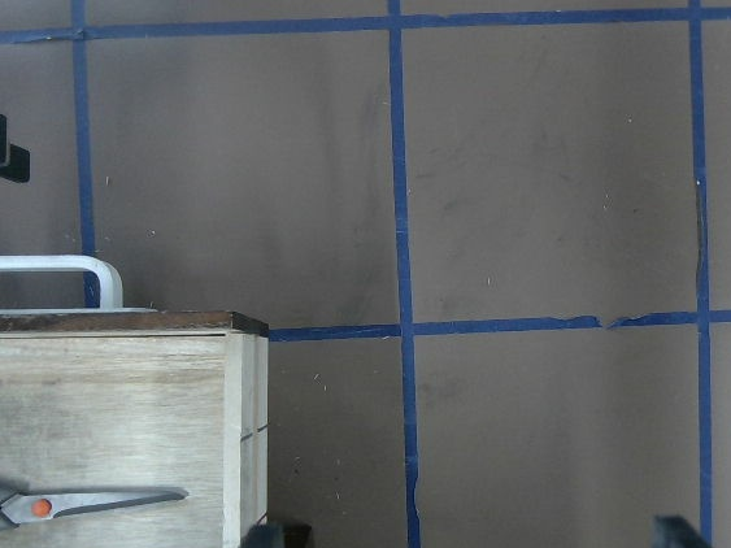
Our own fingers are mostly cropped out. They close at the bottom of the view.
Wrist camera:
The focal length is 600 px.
Prompt: How much does the wrist need to advance for the fingertips to be even with the handle @ (105, 272) (meters)? Use a full sentence.
Response: In the gripper's forward direction, the gap from the tips to the handle @ (105, 272) measures 0.179 m.

Prompt: You're looking through the wrist camera. How would you move to aim straight at the handle @ (105, 272) (meters)? Use a full sentence.
Response: Aligning the claw with the handle @ (105, 272) in the end effector's frame takes 0.187 m left and 0.062 m up.

